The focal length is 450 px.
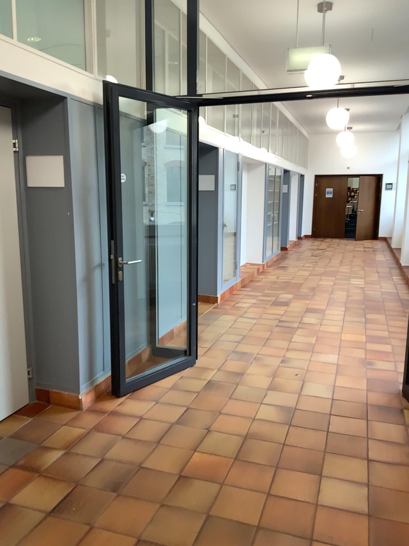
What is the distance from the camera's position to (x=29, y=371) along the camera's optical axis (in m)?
3.36

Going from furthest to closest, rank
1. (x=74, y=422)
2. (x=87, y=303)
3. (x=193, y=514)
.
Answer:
(x=87, y=303) > (x=74, y=422) > (x=193, y=514)

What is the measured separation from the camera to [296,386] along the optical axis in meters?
3.66

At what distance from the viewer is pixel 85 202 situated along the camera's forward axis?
3.20 meters

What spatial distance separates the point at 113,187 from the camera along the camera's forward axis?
10.6 feet

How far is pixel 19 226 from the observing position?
3.13 m

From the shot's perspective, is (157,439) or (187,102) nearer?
(157,439)

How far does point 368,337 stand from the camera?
4.84 meters

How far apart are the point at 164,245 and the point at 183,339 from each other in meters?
1.00

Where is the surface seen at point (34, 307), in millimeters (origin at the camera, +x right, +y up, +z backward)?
(-1230, -291, -3289)

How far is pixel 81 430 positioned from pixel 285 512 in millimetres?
1415

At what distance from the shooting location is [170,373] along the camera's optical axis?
3877 millimetres

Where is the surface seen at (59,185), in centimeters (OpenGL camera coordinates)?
(-100, 56, -315)

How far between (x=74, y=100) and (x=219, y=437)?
2.42 m

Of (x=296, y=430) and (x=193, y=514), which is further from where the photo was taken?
(x=296, y=430)

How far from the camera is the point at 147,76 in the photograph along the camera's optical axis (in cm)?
394

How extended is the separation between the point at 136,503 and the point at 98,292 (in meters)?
1.53

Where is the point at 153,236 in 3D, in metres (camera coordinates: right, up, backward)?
(-0.47, 0.28, -4.20)

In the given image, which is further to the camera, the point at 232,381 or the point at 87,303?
the point at 232,381

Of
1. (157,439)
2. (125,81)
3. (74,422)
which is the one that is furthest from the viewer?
(125,81)

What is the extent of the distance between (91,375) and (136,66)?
2.65m

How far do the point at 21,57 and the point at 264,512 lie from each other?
274cm

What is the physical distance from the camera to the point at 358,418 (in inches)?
124
